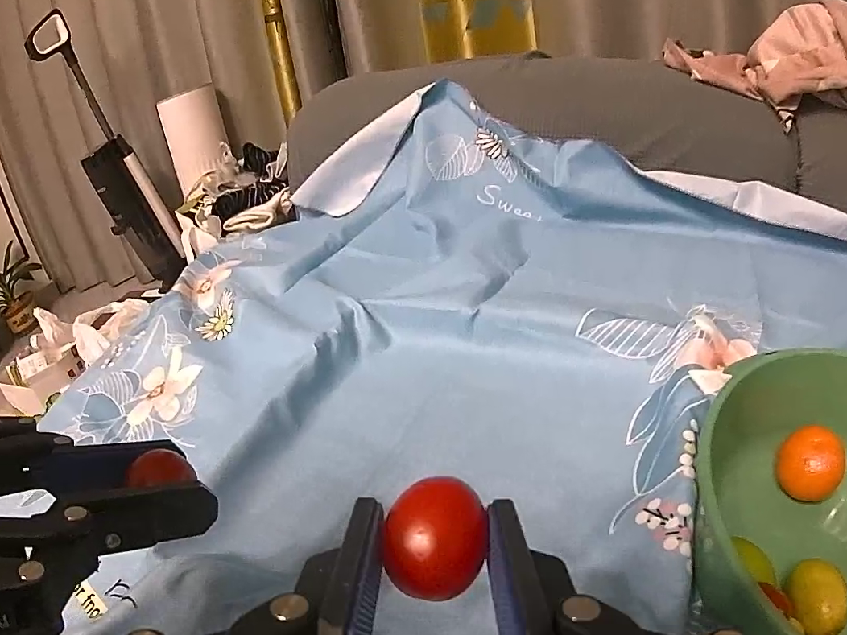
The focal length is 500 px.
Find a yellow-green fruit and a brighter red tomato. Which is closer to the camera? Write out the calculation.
Yellow-green fruit: at (816, 597), depth ≈ 16.5 cm
Brighter red tomato: at (435, 549), depth ≈ 10.6 cm
Comparison: 10.6 < 16.5
Answer: brighter red tomato
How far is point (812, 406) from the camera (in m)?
0.24
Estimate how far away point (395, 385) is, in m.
0.38
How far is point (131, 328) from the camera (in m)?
0.53
